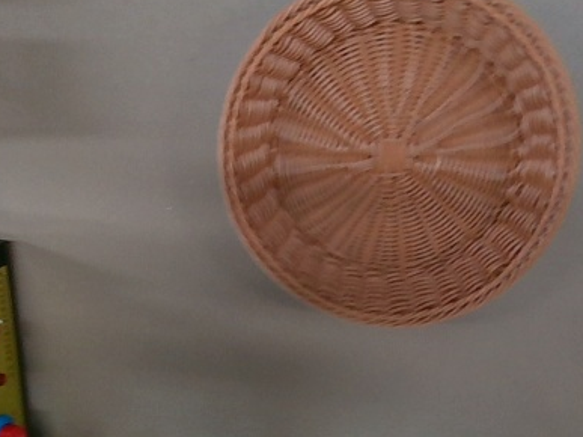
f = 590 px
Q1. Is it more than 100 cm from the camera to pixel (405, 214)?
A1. No.

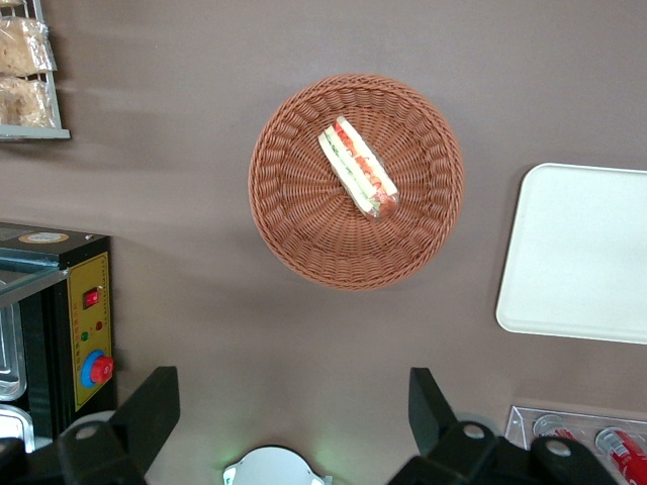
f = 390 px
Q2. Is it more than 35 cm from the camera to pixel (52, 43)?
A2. Yes.

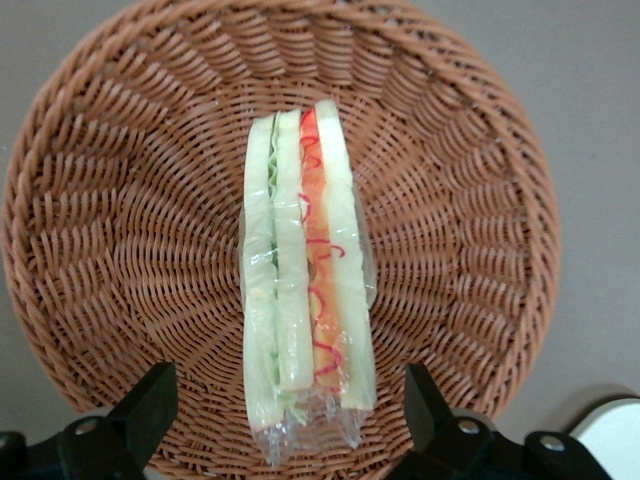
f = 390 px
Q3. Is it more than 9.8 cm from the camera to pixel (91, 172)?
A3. Yes.

